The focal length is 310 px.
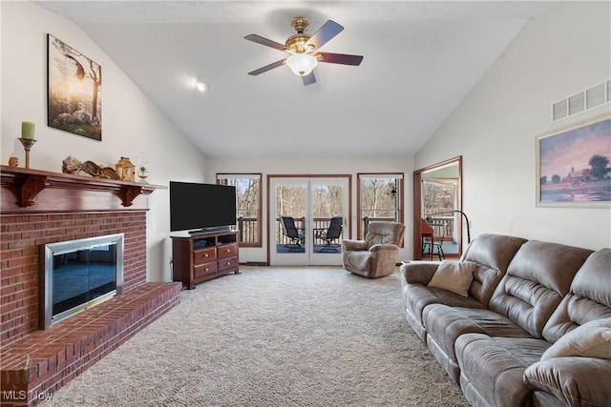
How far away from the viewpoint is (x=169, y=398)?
2.04 metres

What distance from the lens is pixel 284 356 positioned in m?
2.59

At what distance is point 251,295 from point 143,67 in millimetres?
3211

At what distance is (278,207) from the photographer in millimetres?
6414

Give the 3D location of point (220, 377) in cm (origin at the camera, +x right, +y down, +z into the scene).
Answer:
(-63, 128, 229)

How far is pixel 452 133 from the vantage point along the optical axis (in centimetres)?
464

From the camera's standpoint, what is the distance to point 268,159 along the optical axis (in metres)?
6.36

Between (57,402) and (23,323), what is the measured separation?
0.81 metres

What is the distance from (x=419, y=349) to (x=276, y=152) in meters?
4.40

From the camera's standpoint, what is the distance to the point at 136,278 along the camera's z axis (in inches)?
154

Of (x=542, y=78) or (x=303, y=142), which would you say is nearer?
(x=542, y=78)

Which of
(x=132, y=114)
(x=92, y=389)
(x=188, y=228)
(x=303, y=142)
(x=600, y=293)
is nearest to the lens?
(x=600, y=293)

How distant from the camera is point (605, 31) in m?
2.21

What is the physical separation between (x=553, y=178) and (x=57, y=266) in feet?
14.5

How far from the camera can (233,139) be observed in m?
5.59

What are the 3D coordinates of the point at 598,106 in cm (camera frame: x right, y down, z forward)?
(215, -71, 228)

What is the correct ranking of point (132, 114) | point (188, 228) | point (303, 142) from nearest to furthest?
point (132, 114) → point (188, 228) → point (303, 142)

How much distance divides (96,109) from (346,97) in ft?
9.94

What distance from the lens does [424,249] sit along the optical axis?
6.72m

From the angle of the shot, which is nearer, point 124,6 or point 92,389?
point 92,389

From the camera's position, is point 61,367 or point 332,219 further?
point 332,219

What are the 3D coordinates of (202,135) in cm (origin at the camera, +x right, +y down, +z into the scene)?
(-180, -119, 546)

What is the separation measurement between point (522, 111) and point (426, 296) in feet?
6.79
